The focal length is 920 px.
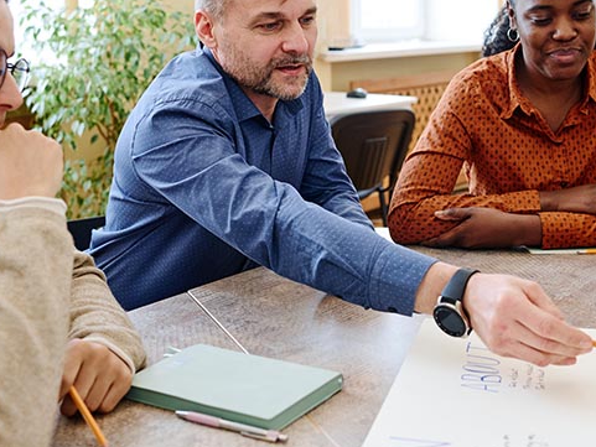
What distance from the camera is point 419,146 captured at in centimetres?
201

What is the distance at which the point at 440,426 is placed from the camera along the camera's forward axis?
3.04 ft

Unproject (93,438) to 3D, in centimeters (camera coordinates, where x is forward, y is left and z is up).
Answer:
(94, 20, -21)

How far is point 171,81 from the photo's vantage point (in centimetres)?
171

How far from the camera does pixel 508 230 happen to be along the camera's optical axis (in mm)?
1775

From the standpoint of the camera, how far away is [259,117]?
5.67ft

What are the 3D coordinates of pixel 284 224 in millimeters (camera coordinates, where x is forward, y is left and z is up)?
(1358, 20, -2)

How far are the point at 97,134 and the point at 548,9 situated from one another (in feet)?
6.04

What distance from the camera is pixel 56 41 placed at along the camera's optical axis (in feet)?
10.6

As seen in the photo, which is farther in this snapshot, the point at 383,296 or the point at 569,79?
the point at 569,79

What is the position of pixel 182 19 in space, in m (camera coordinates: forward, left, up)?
(3.54, 0.44, 0.79)

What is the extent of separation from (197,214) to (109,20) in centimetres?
195

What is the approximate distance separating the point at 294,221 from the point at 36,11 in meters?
2.20

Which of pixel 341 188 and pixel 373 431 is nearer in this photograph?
pixel 373 431

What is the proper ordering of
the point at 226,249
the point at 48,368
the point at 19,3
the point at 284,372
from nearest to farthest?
the point at 48,368
the point at 284,372
the point at 226,249
the point at 19,3

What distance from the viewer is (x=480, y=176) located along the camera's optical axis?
209cm

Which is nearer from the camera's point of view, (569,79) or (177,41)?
(569,79)

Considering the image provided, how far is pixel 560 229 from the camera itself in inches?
70.1

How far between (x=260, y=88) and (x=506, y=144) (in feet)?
2.03

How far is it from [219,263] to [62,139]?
1.79 m

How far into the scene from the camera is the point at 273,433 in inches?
36.0

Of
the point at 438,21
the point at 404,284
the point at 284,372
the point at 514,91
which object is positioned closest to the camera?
the point at 284,372

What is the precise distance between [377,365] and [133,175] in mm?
743
